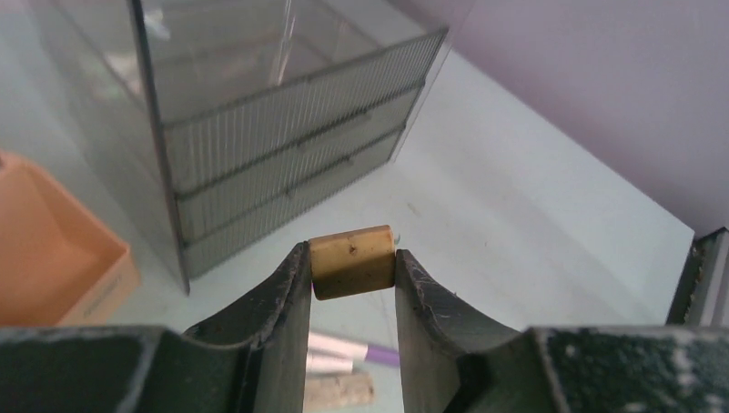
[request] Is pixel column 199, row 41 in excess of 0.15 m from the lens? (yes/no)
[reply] yes
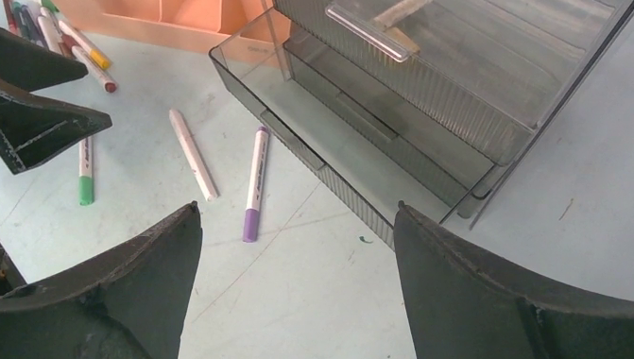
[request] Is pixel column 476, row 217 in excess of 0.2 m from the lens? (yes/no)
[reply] yes
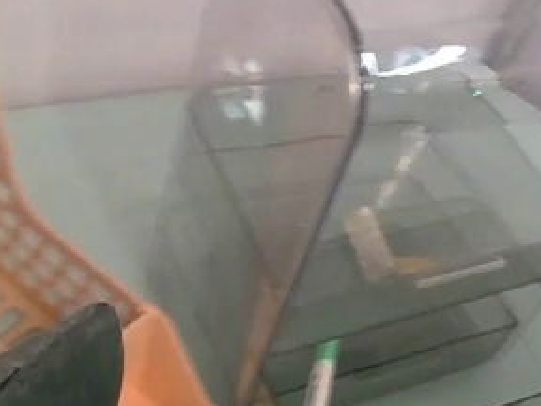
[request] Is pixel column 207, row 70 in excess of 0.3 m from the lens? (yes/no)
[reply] yes
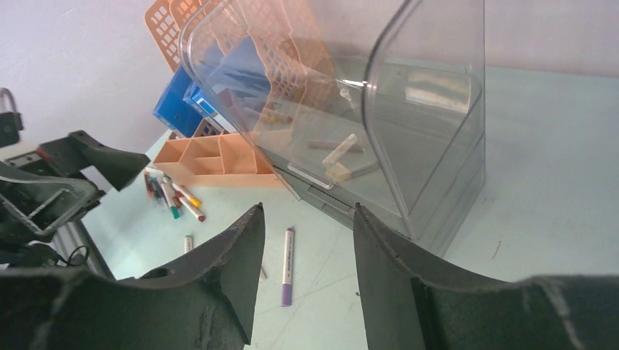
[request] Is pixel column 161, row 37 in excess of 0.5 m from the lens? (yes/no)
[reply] yes
